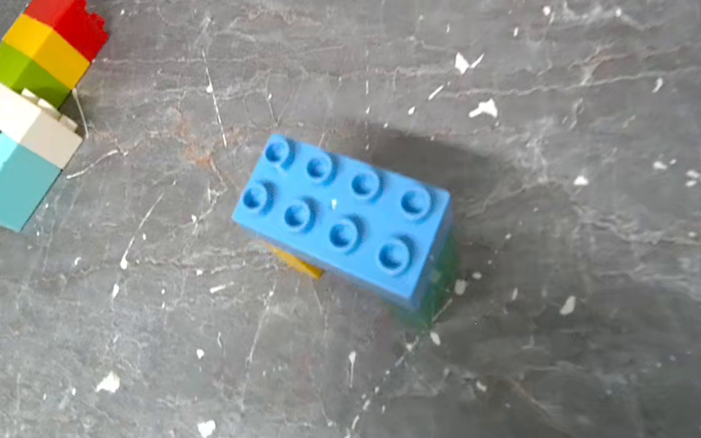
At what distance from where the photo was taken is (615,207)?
0.641 ft

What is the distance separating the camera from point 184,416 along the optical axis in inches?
8.13

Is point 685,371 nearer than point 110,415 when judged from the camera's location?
Yes

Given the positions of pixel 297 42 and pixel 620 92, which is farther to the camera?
pixel 297 42

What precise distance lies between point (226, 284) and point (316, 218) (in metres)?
0.083

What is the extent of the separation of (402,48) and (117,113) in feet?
0.520

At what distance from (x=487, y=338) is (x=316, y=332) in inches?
2.57

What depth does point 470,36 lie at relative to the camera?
0.231 m

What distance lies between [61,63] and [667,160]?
29.7 centimetres

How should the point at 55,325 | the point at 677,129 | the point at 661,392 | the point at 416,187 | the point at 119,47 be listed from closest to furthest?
the point at 416,187
the point at 661,392
the point at 677,129
the point at 55,325
the point at 119,47

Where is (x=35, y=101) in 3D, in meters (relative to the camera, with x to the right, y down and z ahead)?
(-0.169, -0.059, 0.251)

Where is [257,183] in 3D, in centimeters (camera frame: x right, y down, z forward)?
(-3.1, -1.1, 16.1)

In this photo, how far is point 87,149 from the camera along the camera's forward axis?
0.866 ft

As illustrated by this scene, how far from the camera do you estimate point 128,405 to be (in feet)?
0.700

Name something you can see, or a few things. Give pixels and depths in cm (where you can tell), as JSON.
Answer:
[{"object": "blue brick", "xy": [344, 219], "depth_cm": 15.0}, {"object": "small yellow brick", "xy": [301, 263]}, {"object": "green brick", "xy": [440, 287]}]

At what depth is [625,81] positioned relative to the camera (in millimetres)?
209

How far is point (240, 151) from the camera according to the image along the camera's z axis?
240 millimetres

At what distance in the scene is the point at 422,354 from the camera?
7.65 inches
